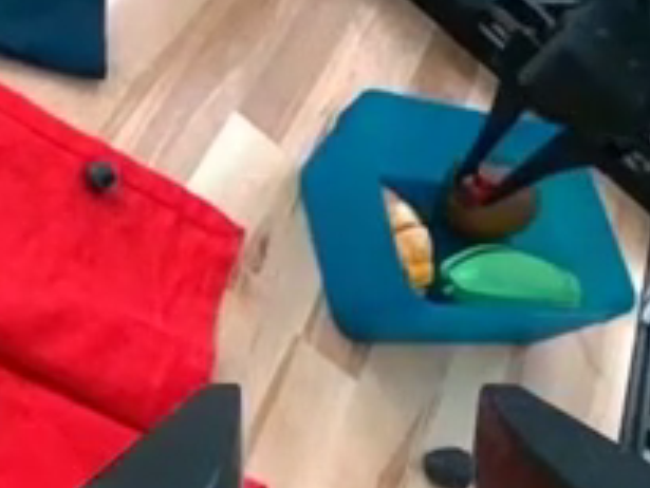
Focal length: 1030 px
The distance between the lens and pixel column 394, row 483 is 53.1 centimeters.
The camera sees pixel column 223, row 410 at a depth of 9.7 centimeters.
In camera coordinates, pixel column 604, row 239 has a depth of 62.7 centimeters.
The camera's distance to pixel column 429, row 204 comes out to 63.7 centimeters.
Pixel column 286, row 391 is at a depth of 51.6 centimeters.
The estimated depth of pixel column 359, row 122 from the camera is 55.2 centimeters.
The camera depth at pixel column 80, row 39 is 53.0 centimeters.
